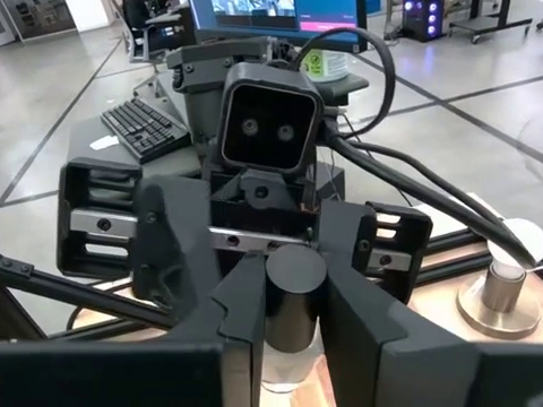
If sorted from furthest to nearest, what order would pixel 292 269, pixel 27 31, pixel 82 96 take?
pixel 27 31 > pixel 82 96 > pixel 292 269

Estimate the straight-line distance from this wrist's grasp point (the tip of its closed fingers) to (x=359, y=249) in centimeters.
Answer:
7.0

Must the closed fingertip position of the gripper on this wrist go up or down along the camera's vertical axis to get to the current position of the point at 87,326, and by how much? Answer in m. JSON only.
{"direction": "down", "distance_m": 0.177}

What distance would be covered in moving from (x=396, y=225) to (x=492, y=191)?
219.3 centimetres

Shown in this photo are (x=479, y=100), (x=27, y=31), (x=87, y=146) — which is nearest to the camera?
(x=87, y=146)

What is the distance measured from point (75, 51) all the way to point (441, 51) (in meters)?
5.331

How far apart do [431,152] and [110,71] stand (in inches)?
174.85

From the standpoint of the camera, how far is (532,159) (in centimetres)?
223.6

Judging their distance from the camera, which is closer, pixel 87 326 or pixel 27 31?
pixel 87 326

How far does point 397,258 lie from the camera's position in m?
0.195

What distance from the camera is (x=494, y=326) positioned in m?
0.482

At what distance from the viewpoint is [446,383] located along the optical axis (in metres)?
0.043

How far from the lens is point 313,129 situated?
190 millimetres

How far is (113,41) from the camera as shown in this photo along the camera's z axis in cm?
583.6

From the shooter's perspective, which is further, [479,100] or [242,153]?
[479,100]

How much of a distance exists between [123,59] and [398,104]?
13.259 ft

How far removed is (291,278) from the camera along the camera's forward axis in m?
0.084

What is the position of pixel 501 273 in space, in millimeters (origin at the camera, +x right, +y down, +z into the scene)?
(287, 87, 465)

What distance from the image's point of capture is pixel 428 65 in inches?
151.21

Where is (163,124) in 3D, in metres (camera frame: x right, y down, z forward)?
(-0.302, -0.219, 1.013)

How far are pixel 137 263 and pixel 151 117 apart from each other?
1.005m

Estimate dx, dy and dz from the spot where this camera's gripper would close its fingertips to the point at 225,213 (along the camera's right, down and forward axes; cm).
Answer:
(-2.9, -1.5, 7.0)

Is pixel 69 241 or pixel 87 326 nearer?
pixel 69 241

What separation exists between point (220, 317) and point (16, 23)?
26.107 feet

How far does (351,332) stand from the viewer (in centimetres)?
7.3

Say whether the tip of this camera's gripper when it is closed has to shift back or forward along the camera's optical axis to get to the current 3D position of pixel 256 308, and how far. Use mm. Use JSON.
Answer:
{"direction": "back", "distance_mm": 39}

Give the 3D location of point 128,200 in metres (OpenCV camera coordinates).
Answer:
(-0.070, -0.001, 0.177)
